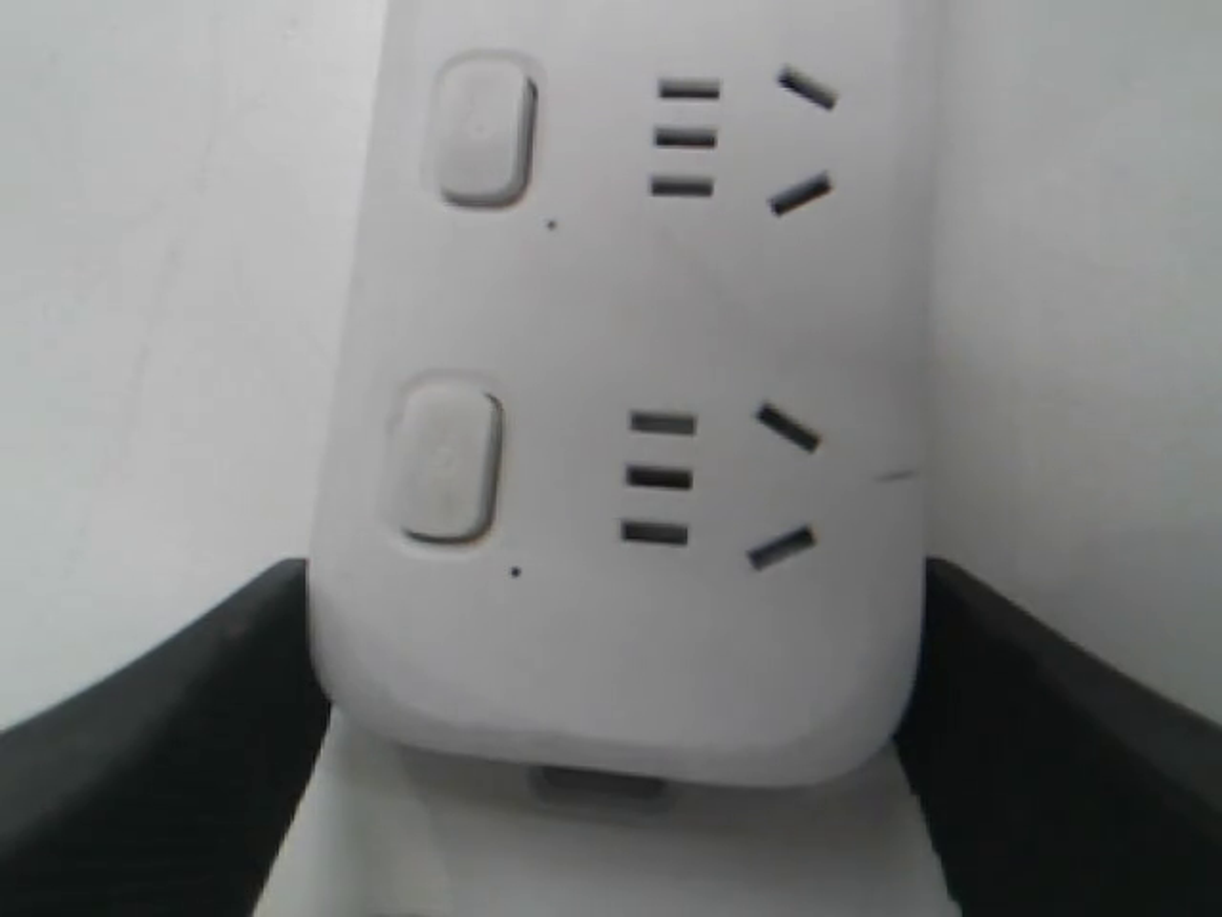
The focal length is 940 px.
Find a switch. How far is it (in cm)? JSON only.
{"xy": [485, 96], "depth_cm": 12.1}
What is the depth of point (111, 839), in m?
0.075
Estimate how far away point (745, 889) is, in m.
0.125
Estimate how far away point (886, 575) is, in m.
0.102
